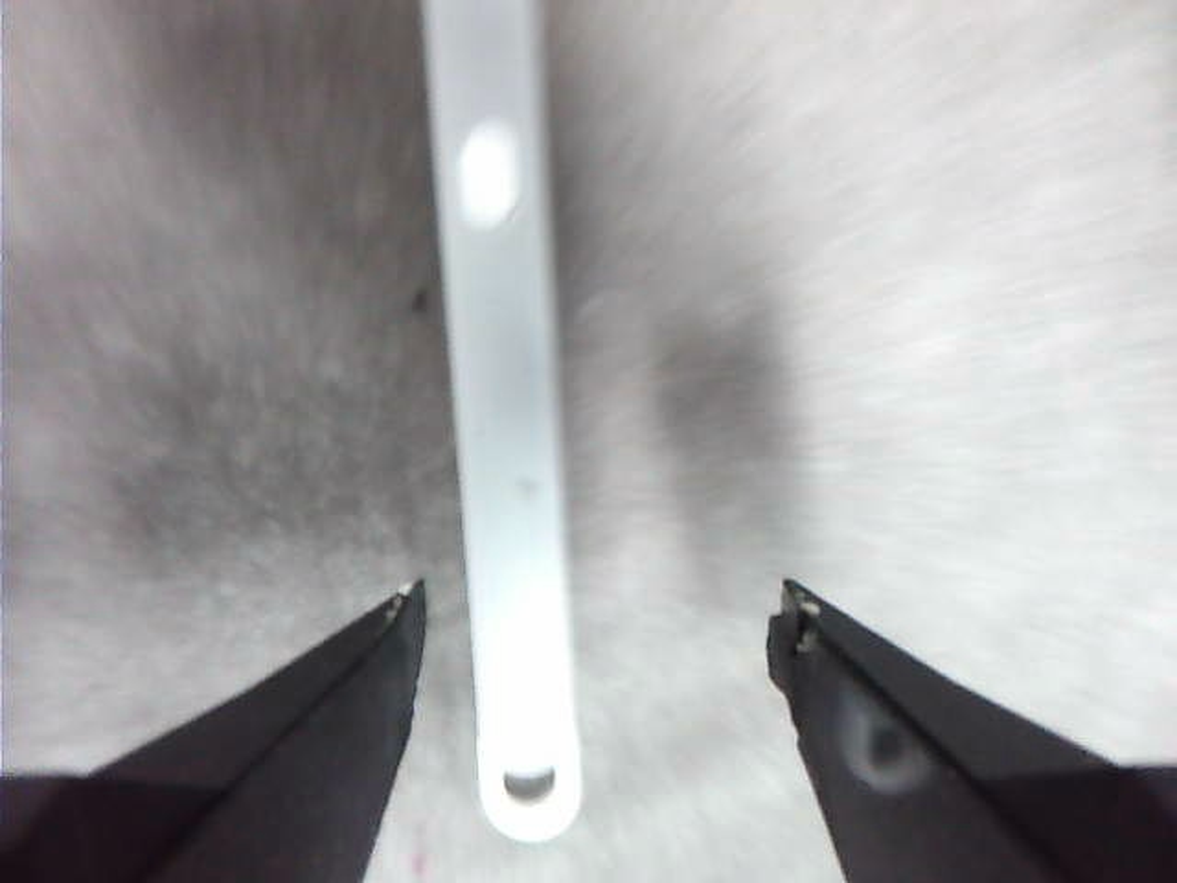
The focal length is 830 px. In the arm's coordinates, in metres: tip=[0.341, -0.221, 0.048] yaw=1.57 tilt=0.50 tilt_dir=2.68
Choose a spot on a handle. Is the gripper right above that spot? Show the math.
Handle: pixel (506, 462)
Where the gripper would land: (569, 596)
Offset right in the image ≈ -0.012 m
Offset up in the image ≈ 0.025 m
Image right, in the arm's axes = (cos(yaw), sin(yaw)) = (cos(1.57), sin(1.57)) = (0.001, 1.000)
Image up, in the arm's axes = (-sin(yaw), cos(yaw)) = (-1.000, 0.001)
Move = offset right * image right + offset up * image up = -0.012 * (0.001, 1.000) + 0.025 * (-1.000, 0.001) = (-0.025, -0.012) m
New position = tip + move = (0.341, -0.221) + (-0.025, -0.012) = (0.316, -0.233) m
Distance to move = sqrt((-0.025)^2 + (-0.012)^2) = 0.028 m
Lined up (within 0.02 m)? 0.028 >= 0.02, so no
